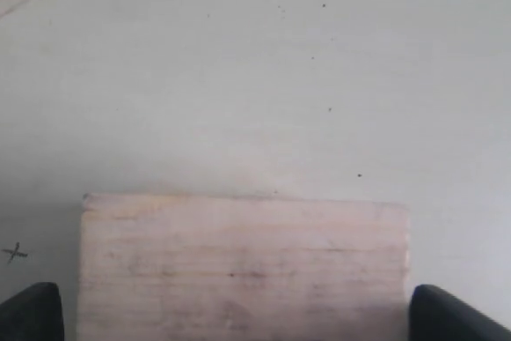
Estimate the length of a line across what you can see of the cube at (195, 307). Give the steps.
Real span: about 7.9 cm
Opposite edges: (77, 307), (406, 307)
Span in pixels = 406 - 77 = 329 px
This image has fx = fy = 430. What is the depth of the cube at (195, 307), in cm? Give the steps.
Distance = focal length * real span / span in pixels = 430 * 7.9 / 329 = 10.3 cm
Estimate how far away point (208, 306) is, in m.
0.105
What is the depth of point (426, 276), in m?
0.192
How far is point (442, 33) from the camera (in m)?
0.197
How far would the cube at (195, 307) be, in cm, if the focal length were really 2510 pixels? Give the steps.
Distance = focal length * real span / span in pixels = 2510 * 7.9 / 329 = 60.3 cm
